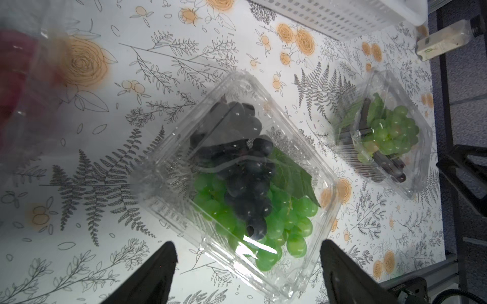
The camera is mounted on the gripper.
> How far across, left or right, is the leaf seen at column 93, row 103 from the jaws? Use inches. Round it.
5 in to the left
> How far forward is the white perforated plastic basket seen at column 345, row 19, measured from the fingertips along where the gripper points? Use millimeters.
242 mm
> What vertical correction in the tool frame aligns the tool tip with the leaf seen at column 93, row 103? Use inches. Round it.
2 in up
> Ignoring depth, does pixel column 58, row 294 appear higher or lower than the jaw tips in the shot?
lower
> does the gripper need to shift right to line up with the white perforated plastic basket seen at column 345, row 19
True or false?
true
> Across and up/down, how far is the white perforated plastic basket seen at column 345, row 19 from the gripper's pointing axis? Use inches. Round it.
6 in to the right, 5 in up
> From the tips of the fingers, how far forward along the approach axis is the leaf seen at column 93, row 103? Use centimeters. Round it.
9 cm
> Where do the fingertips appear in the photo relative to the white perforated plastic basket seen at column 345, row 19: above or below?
below
